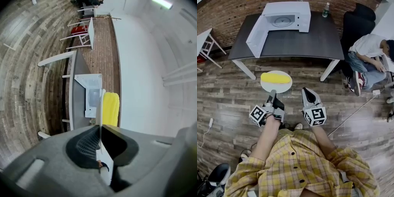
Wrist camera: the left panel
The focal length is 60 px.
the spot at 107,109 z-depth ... 14.1 cm
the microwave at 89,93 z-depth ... 86.8 cm
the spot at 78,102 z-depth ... 63.3 cm
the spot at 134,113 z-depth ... 112.6 cm
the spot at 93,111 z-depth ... 80.7 cm
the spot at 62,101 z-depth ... 134.5 cm
